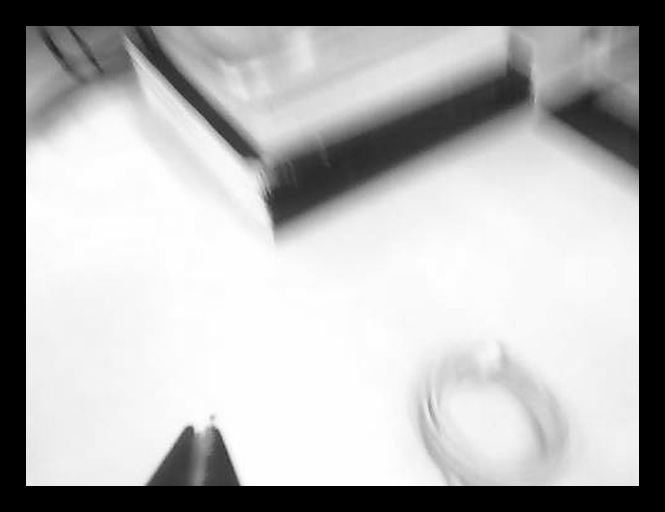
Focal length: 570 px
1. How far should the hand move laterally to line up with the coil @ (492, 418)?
142 millimetres to the right
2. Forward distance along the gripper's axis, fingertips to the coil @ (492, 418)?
166 millimetres
